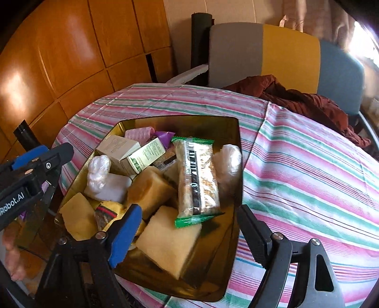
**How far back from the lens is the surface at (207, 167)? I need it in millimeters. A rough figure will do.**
approx. 179 millimetres

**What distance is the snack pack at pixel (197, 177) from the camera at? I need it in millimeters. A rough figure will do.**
approx. 168 millimetres

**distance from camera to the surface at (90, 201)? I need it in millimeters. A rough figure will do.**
approx. 227 millimetres

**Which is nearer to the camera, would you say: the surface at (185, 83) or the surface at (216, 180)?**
the surface at (216, 180)

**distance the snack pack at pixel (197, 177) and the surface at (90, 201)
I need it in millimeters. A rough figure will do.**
approx. 214 millimetres

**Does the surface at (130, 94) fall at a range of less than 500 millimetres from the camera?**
no

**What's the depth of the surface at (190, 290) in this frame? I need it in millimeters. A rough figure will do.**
approx. 129 millimetres

